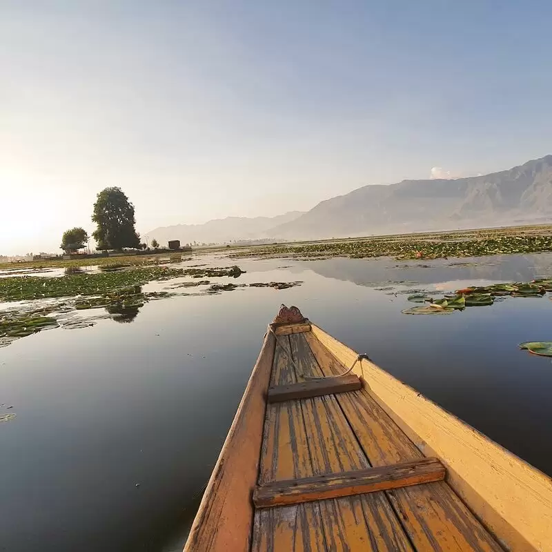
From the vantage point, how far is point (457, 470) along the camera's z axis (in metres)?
2.22

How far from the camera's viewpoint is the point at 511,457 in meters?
1.80

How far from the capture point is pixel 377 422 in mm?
3168

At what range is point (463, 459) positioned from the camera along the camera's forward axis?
7.20ft

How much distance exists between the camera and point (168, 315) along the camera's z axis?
11289 millimetres

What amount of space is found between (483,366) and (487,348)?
0.91 m

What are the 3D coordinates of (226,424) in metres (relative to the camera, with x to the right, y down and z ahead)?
(-0.63, 1.89, 4.35)

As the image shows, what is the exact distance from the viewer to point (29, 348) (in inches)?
344

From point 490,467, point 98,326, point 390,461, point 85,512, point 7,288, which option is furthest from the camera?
point 7,288

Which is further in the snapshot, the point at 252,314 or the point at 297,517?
the point at 252,314

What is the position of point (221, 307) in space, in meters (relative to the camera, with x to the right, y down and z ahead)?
(-1.93, 1.10, 12.02)

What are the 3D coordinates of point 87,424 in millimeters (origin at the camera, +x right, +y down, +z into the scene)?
(-2566, 2020, 4668)

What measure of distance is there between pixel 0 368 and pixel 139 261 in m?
41.6

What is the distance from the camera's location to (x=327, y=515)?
6.85ft

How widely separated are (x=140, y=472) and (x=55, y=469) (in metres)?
1.03

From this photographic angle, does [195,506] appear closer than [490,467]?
No

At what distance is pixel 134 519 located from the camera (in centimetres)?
290

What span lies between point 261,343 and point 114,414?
3485mm

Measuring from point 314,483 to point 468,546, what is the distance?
2.95 ft

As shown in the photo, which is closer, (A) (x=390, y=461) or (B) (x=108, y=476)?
(A) (x=390, y=461)

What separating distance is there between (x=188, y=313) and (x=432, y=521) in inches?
399

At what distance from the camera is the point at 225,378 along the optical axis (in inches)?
232

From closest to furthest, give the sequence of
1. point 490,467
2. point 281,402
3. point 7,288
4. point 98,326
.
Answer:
1. point 490,467
2. point 281,402
3. point 98,326
4. point 7,288
